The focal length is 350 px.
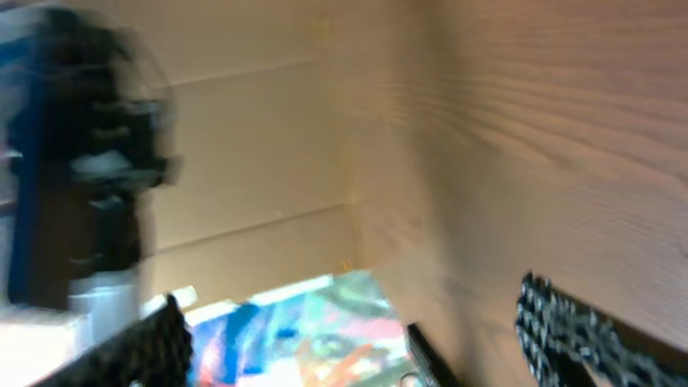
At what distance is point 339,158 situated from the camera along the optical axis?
3.053ft

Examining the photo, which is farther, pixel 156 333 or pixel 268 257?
pixel 268 257

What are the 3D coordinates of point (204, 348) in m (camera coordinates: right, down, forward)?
(-0.403, 0.466, 1.029)

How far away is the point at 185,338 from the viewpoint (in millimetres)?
96

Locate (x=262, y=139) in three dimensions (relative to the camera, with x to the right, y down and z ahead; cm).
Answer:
(-19.6, -13.3, 88.0)

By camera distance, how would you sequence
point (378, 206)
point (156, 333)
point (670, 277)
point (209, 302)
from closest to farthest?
point (156, 333)
point (670, 277)
point (378, 206)
point (209, 302)

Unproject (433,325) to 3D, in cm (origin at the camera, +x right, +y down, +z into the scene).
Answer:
(15.2, 21.9, 57.0)

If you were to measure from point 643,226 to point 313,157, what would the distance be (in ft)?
2.523

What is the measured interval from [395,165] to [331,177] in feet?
1.316

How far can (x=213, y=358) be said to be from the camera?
3.422 ft

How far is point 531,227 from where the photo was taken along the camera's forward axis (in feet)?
0.936

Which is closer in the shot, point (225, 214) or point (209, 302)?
point (225, 214)

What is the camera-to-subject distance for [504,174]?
0.302m

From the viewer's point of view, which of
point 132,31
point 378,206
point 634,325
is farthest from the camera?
point 132,31

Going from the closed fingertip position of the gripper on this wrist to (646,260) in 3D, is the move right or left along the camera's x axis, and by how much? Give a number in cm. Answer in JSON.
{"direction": "right", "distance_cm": 17.6}

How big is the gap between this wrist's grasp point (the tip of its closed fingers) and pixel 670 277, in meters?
0.203

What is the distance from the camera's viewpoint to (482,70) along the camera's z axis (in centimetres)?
29.7

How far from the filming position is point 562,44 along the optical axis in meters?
0.216

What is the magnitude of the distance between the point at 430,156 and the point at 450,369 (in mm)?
348

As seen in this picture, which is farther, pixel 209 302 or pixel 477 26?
pixel 209 302

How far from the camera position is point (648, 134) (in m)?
0.181

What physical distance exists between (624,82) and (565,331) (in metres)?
0.179

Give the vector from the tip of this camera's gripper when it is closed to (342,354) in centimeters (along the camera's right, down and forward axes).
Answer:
(0.6, 50.5, 106.2)

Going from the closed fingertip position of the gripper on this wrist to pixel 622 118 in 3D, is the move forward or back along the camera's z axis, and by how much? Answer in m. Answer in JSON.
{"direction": "forward", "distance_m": 0.097}

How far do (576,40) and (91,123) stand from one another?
0.316 meters

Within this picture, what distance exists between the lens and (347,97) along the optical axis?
2.393ft

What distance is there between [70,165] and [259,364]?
1.035 m
